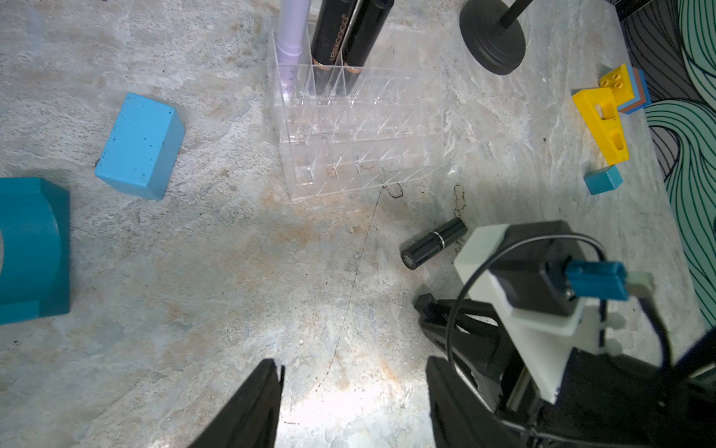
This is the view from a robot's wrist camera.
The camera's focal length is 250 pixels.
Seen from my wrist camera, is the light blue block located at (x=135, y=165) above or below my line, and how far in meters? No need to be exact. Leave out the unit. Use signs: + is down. -0.05
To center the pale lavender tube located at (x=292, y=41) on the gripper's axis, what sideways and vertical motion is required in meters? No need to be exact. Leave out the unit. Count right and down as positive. -0.04, -0.12
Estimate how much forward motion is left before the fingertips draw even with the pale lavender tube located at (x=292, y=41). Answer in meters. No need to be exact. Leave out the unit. 0.13
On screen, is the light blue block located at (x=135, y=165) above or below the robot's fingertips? Above
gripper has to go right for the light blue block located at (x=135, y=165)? No
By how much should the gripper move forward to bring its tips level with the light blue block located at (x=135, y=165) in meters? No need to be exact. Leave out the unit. 0.10
